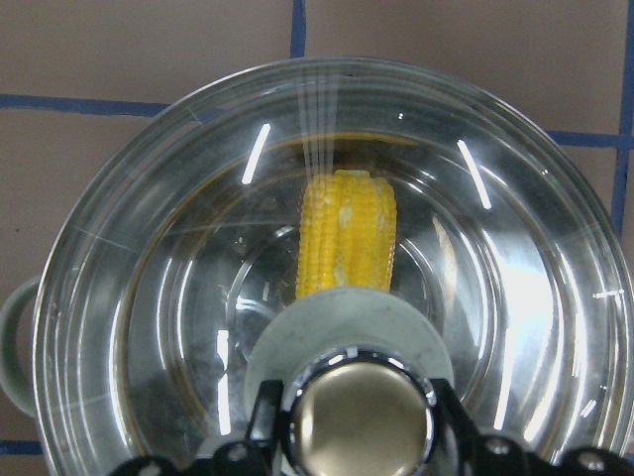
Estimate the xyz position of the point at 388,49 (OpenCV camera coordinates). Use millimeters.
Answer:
(48, -131, 318)

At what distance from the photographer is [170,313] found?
222mm

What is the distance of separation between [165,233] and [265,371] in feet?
0.272

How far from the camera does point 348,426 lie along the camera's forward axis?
0.406ft

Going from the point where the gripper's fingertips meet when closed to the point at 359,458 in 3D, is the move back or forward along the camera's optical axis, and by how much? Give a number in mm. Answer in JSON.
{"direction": "back", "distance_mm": 36}

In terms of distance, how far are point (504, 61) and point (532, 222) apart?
17.3 cm

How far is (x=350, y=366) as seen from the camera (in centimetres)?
12.4

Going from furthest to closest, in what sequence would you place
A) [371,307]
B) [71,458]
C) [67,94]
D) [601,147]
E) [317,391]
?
[601,147], [67,94], [71,458], [371,307], [317,391]

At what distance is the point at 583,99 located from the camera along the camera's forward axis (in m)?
0.328

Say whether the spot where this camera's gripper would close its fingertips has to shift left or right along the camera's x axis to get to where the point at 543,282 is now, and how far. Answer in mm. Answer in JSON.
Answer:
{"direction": "right", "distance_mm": 92}

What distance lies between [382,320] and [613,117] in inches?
11.41

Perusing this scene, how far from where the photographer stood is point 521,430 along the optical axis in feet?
0.721

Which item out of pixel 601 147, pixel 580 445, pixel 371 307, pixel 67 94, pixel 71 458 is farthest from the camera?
pixel 601 147

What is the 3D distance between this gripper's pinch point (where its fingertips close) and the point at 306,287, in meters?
0.086

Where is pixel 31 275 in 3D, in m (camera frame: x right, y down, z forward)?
(-0.196, 0.025, 0.312)

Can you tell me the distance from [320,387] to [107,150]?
0.256 meters

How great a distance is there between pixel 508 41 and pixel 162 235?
0.273 metres

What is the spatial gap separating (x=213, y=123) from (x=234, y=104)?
0.036ft

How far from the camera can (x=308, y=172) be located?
0.221 m

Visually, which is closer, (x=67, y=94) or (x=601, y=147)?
(x=67, y=94)

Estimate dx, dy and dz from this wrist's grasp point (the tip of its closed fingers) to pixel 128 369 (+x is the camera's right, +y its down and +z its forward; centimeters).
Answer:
(-9.3, -0.2, 3.6)

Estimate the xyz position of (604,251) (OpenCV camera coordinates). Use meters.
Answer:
(0.118, 0.005, 0.189)

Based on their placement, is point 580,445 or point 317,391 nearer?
point 317,391

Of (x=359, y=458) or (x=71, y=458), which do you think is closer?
(x=359, y=458)

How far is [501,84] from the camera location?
1.064 ft

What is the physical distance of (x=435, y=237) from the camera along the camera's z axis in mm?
262

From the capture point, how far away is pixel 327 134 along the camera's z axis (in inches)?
7.79
